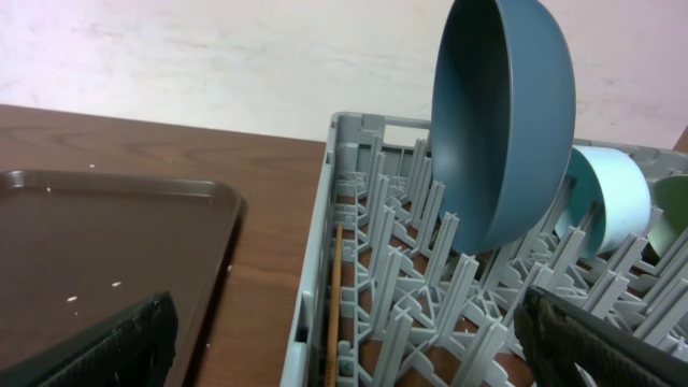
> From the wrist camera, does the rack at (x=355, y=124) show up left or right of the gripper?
Right, judging by the image.
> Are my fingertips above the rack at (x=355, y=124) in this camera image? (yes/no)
No.
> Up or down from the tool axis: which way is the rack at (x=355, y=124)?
The gripper should go down.
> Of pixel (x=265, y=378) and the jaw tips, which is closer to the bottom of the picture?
Pixel (x=265, y=378) is nearer the bottom of the picture than the jaw tips.
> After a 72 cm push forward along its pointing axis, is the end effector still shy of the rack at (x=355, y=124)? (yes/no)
No
